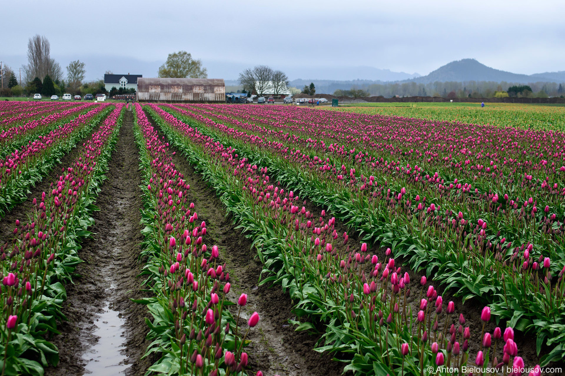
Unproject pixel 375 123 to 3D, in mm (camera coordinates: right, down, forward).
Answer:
(6425, -4438, 28828)

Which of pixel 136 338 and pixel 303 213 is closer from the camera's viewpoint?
pixel 136 338

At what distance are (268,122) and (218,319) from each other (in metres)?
24.6

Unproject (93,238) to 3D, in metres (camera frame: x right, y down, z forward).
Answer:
(-3.64, 0.98, 8.05)

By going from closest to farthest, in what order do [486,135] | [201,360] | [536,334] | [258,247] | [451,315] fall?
[201,360] < [536,334] < [451,315] < [258,247] < [486,135]

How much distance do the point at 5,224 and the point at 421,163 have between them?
10.9m

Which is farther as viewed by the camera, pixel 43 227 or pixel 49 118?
pixel 49 118

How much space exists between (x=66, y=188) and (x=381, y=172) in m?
7.66

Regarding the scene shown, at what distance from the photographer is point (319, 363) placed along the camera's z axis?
464cm

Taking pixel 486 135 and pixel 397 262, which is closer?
pixel 397 262

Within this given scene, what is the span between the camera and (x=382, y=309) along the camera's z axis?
178 inches

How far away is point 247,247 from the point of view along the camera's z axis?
7973 millimetres

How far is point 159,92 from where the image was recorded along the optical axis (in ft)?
262

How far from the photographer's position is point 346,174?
11.5 m

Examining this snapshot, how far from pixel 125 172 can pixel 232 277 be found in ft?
31.0

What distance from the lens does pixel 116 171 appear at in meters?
14.8

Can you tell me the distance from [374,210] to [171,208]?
3855mm

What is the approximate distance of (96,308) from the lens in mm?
5863

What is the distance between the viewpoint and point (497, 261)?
5.43 meters

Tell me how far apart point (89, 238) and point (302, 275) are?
4.56 m

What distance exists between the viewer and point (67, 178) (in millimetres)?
9133

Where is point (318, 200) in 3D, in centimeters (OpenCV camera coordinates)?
(87, 30, 1027)

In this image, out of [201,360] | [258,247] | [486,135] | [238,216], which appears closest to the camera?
[201,360]
